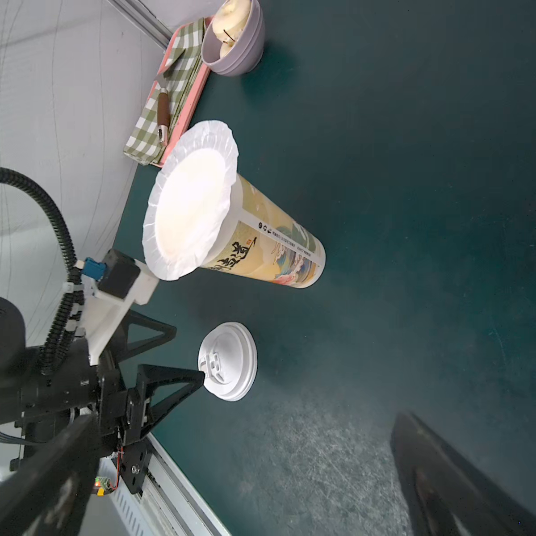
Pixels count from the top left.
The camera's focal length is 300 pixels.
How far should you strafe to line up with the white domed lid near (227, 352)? Roughly 0.5 inches to the left.
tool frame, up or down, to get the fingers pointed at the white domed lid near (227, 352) The gripper should go down.
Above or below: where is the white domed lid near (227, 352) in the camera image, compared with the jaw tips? In the camera image, the white domed lid near (227, 352) is above the jaw tips.
